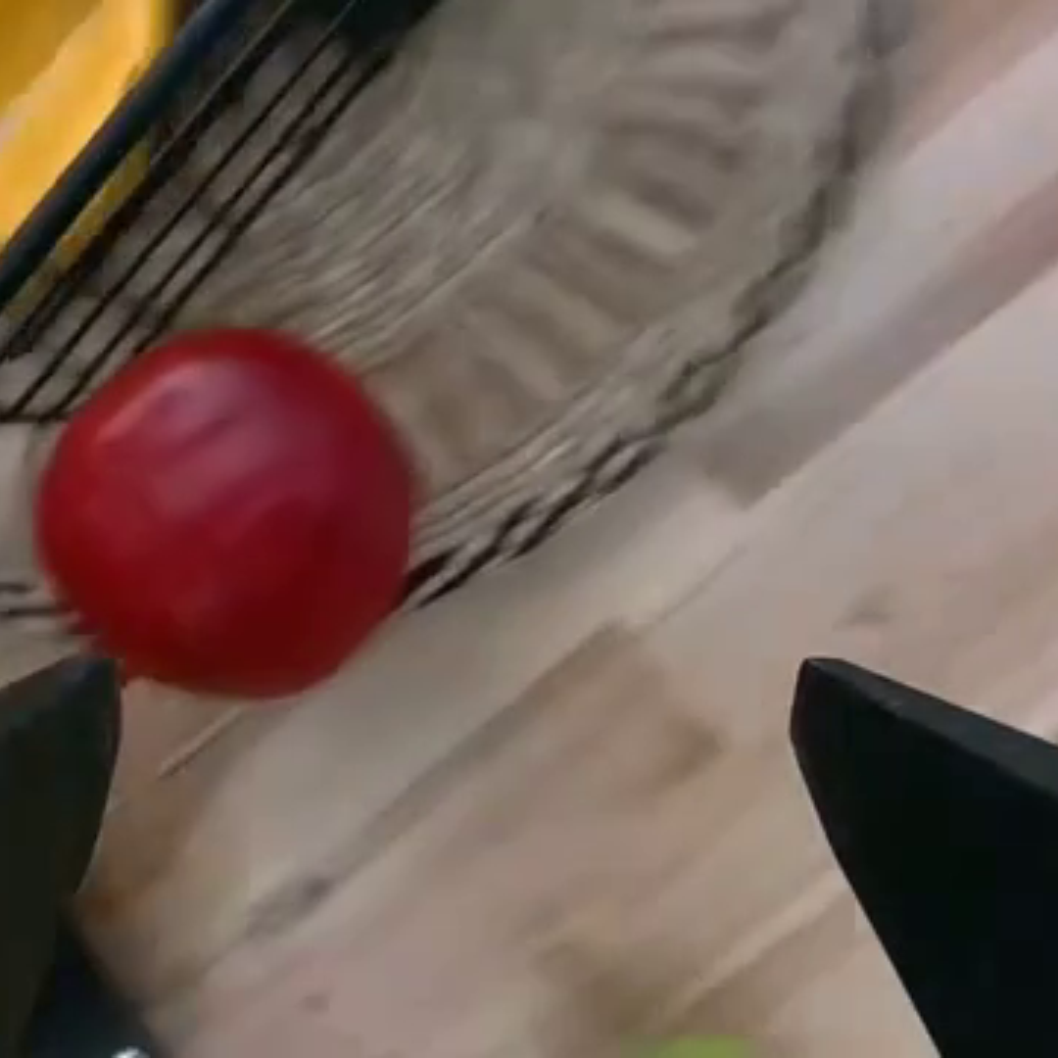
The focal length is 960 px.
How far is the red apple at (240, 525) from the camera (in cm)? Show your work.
Physical span ~ 7.5 cm
Opposite edges: (102, 387), (360, 645)
Span in pixels = sqrt((360 - 102)**2 + (645 - 387)**2) = 365 px
Distance = focal length * physical span / span in pixels = 960 * 7.5 / 365 = 19.7 cm
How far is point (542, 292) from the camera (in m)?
0.239
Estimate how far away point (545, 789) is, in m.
0.243
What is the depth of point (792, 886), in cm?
23.5
